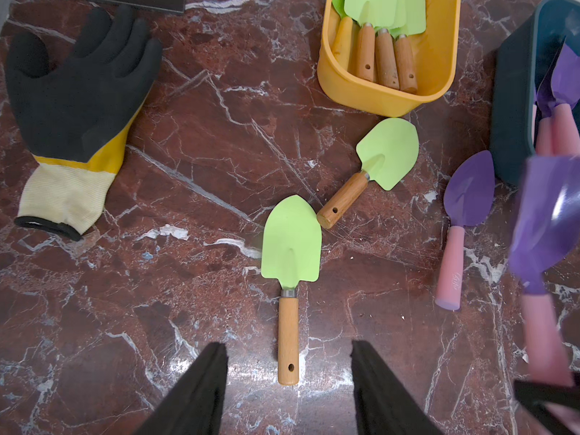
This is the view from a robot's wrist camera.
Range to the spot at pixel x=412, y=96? Around 27.5 centimetres.
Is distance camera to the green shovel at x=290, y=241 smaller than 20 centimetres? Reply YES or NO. NO.
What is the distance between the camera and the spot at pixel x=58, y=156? Around 25.3 centimetres.
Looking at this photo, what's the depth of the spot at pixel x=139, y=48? Around 26.5 centimetres.
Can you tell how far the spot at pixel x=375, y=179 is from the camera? Around 32.1 centimetres.
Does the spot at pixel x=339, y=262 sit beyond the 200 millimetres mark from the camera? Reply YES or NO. YES.
